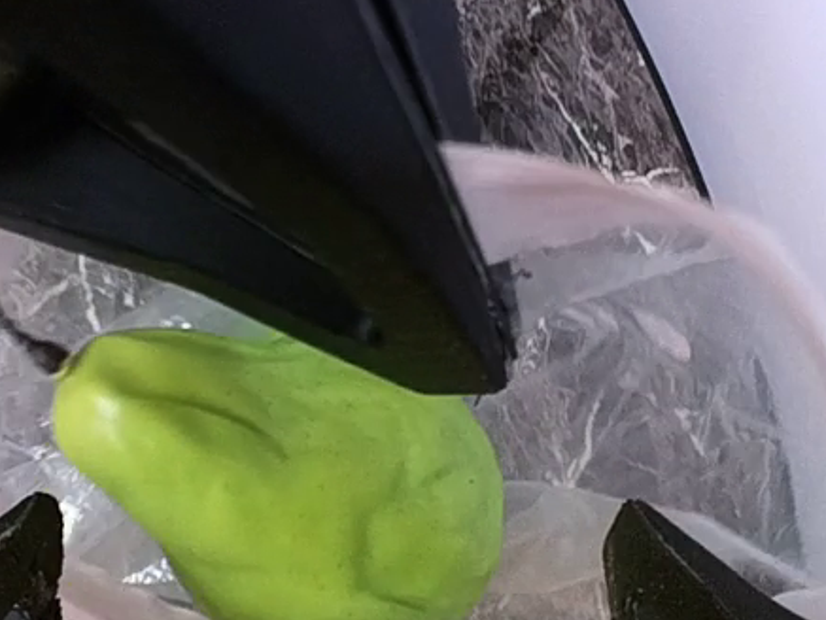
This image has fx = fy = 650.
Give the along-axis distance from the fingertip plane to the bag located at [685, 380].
281 mm
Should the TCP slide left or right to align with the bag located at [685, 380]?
right
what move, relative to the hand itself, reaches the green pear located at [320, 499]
2 mm left; 10 mm up; 1 mm forward
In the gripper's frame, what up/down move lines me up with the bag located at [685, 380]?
217 mm down
